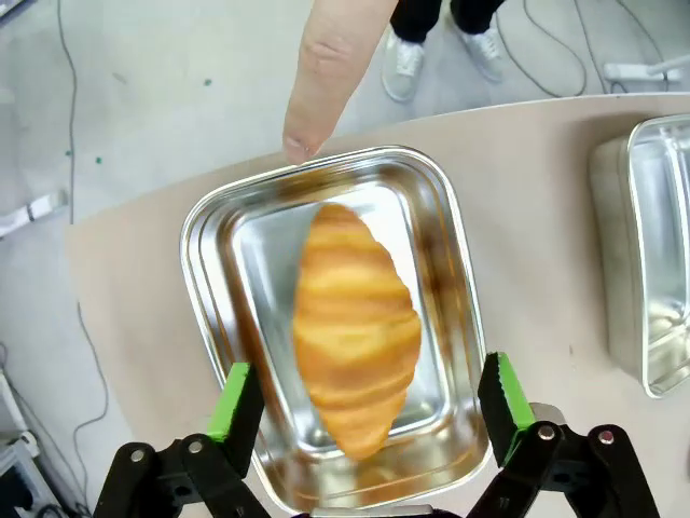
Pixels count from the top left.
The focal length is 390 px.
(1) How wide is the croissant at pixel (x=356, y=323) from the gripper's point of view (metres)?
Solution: 0.060 metres.
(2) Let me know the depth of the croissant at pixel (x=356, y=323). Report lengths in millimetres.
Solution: 172 millimetres.
